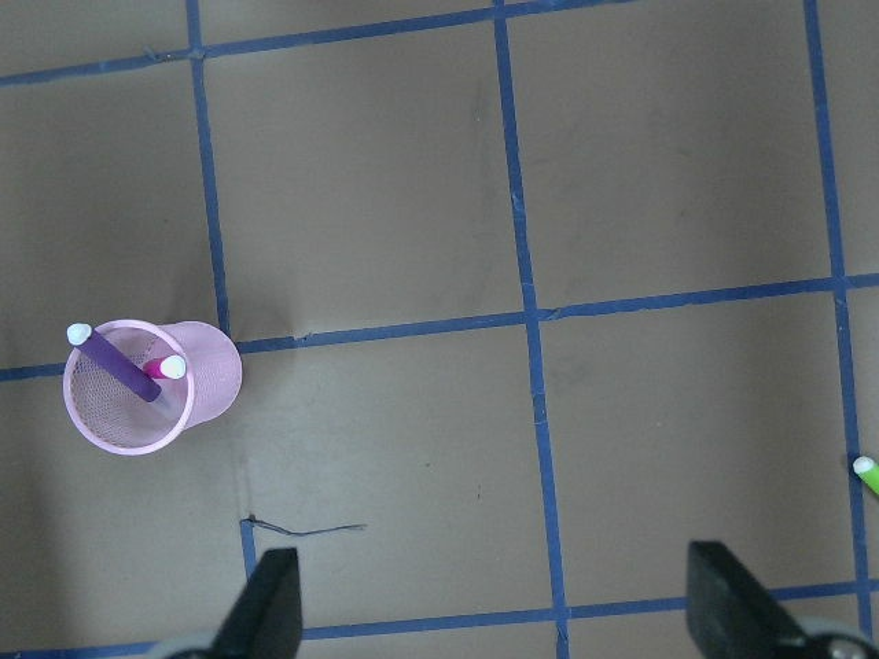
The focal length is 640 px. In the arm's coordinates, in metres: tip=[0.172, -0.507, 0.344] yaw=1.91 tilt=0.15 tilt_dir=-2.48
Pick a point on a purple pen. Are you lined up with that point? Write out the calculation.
Purple pen: at (110, 361)
Where the gripper would land: (481, 415)
Gap right in the image ≈ -0.241 m
Gap up in the image ≈ 0.051 m
Image right, in the arm's axes = (cos(yaw), sin(yaw)) = (cos(1.91), sin(1.91)) = (-0.333, 0.943)
Image up, in the arm's axes = (-sin(yaw), cos(yaw)) = (-0.943, -0.333)
Move = gap right × image right + gap up × image up = -0.241 × (-0.333, 0.943) + 0.051 × (-0.943, -0.333) = (0.032, -0.244) m
New position = tip + move = (0.172, -0.507) + (0.032, -0.244) = (0.204, -0.751) m
Length of the move = √(0.032² + (-0.244)²) = 0.246 m
Lined up (within 0.02 m)? 0.246 ≥ 0.02, so no
